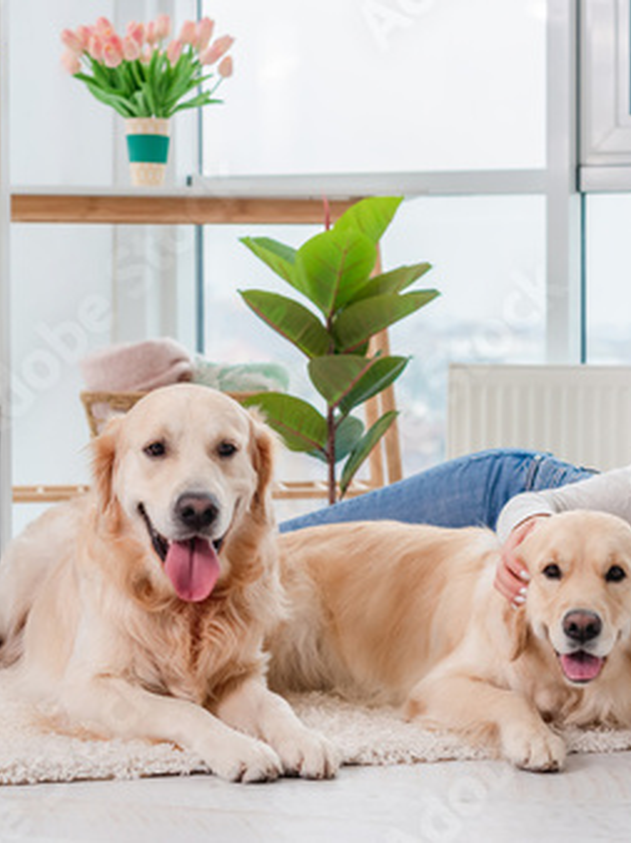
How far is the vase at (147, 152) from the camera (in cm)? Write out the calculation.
Opposite edges: (147, 117), (147, 187)
Actual size ≈ 20.6 cm
Size in pixels = 187 − 117 = 70 px
Focal length ≈ 1470 px
Depth = focal length × actual size ÷ size in pixels = 1470 × 20.6 ÷ 70 = 432.6 cm
